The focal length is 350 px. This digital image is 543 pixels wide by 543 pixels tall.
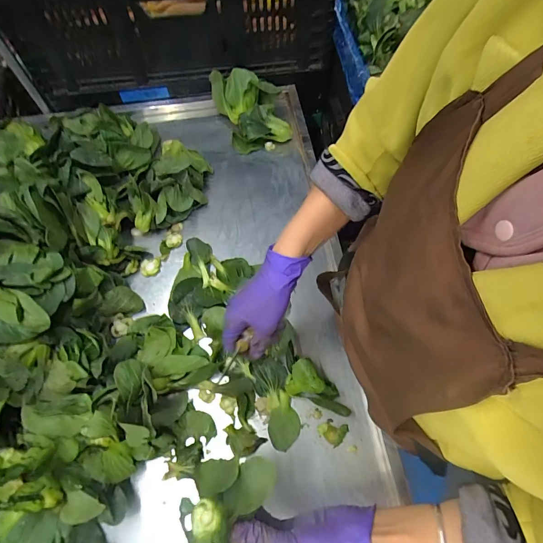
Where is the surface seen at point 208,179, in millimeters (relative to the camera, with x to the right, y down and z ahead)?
(-123, -183, 711)

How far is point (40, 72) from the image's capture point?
0.707m

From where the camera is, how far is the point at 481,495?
0.323 m

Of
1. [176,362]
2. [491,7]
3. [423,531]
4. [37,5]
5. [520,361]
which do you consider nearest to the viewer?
[520,361]

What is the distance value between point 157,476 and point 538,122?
1.862 ft

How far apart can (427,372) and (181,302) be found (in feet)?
1.458

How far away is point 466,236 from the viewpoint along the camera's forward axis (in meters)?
0.221

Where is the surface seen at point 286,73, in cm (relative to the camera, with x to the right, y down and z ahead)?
(3.6, -44.1, 79.1)

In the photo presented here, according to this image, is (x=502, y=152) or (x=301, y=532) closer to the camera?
(x=502, y=152)

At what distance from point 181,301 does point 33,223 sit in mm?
231

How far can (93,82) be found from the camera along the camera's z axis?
0.743 metres

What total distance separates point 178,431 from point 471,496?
1.241 feet

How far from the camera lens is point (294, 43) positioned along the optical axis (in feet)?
2.479

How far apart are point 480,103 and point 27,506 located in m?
0.575

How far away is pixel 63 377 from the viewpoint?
48.0 cm

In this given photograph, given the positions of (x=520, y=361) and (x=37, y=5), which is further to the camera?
(x=37, y=5)

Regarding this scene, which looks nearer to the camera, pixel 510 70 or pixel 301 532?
pixel 510 70

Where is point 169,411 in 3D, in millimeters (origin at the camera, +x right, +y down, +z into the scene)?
(-145, 201, 513)

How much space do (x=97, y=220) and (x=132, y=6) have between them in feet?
1.268

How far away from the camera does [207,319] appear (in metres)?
0.556

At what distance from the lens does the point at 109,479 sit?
46.0cm

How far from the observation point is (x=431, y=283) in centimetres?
22.3

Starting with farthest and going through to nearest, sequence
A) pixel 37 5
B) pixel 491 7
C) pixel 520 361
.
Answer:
pixel 37 5 > pixel 491 7 > pixel 520 361
